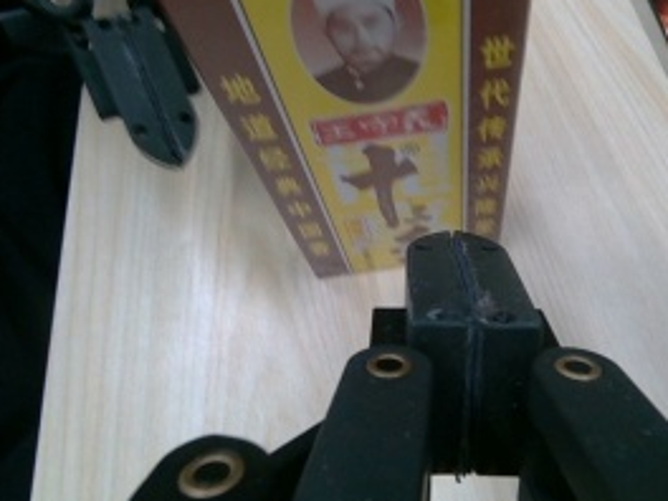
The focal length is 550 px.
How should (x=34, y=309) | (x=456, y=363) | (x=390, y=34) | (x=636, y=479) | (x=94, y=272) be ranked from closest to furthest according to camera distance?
(x=636, y=479) < (x=456, y=363) < (x=390, y=34) < (x=94, y=272) < (x=34, y=309)

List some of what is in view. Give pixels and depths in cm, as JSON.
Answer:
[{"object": "box", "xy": [368, 84], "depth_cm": 10.7}]

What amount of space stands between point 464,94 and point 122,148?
0.155 m

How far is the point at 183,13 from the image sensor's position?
92 millimetres

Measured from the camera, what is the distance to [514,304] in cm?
7.5

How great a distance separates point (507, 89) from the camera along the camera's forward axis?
4.33 inches

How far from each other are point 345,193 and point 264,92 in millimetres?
38

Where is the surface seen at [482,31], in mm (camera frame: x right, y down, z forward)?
(27, -40, 97)

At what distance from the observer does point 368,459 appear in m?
0.055

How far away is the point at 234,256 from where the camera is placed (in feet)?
0.617

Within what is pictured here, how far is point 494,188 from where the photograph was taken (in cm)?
14.0

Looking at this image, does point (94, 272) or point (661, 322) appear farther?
point (94, 272)

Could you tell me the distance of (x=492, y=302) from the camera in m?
0.076

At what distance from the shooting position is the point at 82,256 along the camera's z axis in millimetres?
200

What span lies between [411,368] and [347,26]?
0.198ft

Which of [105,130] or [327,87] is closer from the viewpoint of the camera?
[327,87]

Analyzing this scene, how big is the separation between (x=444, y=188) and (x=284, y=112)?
0.156 ft

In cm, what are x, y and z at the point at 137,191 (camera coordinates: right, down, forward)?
(-7.1, -2.2, 21.0)
